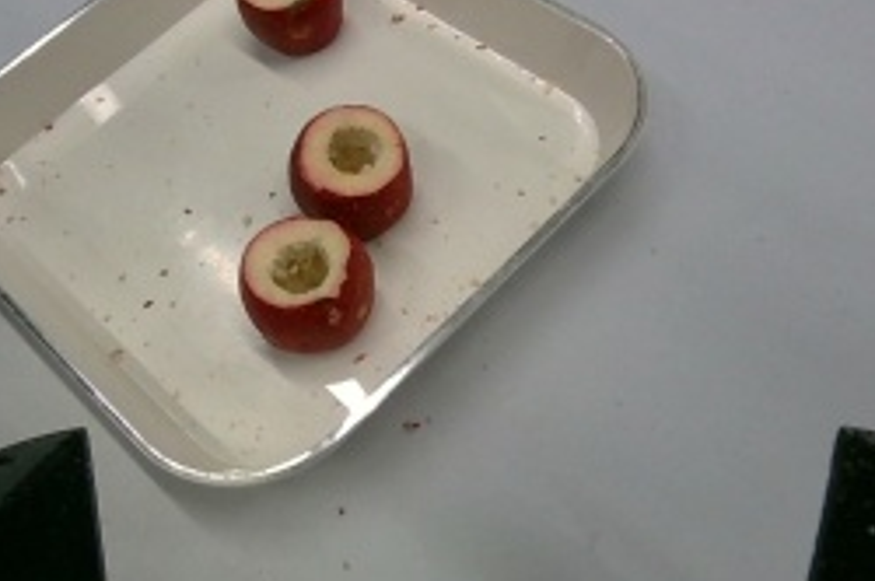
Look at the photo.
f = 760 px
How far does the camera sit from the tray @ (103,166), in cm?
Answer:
21.4 cm.
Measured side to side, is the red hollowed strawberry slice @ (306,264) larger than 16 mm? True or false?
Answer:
True.
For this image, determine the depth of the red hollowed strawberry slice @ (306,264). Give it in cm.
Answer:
17.7 cm.
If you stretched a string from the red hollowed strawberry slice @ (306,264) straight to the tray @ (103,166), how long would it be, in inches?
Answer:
3.1 in.
